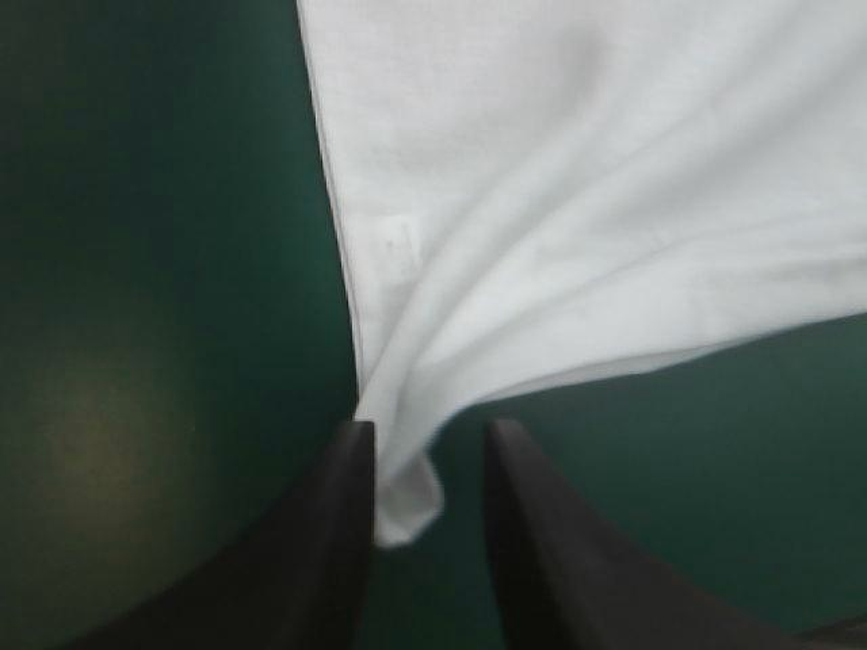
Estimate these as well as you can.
For a straight-on approach to the cloth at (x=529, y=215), what lateral and vertical repositioning does the gripper need first? No need to be exact. Don't use digits.
Three centimetres to the right; three centimetres up.

